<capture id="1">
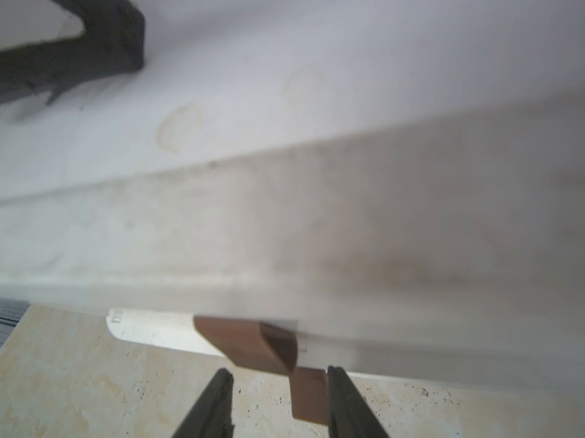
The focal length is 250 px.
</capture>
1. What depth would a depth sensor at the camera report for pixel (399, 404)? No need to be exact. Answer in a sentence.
Judging by eye, pixel (399, 404) is 21 centimetres from the camera.
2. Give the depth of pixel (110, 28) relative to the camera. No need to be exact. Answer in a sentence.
The distance between the lens and pixel (110, 28) is 6 centimetres.
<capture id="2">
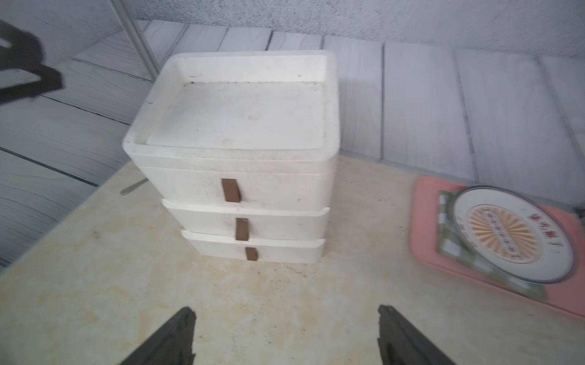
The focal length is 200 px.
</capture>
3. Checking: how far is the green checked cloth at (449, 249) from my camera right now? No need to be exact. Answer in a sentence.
Looking through the camera, the green checked cloth at (449, 249) is about 39 centimetres away.
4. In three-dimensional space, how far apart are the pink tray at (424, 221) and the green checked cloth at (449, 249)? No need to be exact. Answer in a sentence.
Taking depth into account, the pink tray at (424, 221) and the green checked cloth at (449, 249) are 7 centimetres apart.
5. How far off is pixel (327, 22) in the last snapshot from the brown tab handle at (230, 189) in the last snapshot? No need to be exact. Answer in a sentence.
The Euclidean distance from the brown tab handle at (230, 189) in the last snapshot to pixel (327, 22) in the last snapshot measures 55 centimetres.
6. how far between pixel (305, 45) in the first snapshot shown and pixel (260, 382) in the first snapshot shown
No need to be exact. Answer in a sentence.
The real-world distance between pixel (305, 45) in the first snapshot shown and pixel (260, 382) in the first snapshot shown is approximately 28 centimetres.
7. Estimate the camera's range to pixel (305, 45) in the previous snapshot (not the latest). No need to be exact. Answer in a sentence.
The camera is separated from pixel (305, 45) in the previous snapshot (not the latest) by 5 centimetres.
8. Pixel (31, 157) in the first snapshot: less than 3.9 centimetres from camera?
No.
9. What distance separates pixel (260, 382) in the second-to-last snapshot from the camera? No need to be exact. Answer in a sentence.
Looking through the camera, pixel (260, 382) in the second-to-last snapshot is about 25 centimetres away.
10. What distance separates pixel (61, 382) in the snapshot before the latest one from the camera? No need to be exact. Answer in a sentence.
Measured from the camera, pixel (61, 382) in the snapshot before the latest one is 33 centimetres away.
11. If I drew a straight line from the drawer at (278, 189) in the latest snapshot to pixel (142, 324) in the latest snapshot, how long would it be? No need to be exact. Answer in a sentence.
A string stretched from the drawer at (278, 189) in the latest snapshot to pixel (142, 324) in the latest snapshot would measure 35 centimetres.
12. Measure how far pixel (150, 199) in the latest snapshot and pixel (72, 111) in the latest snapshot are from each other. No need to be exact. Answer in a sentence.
A string stretched from pixel (150, 199) in the latest snapshot to pixel (72, 111) in the latest snapshot would measure 30 centimetres.
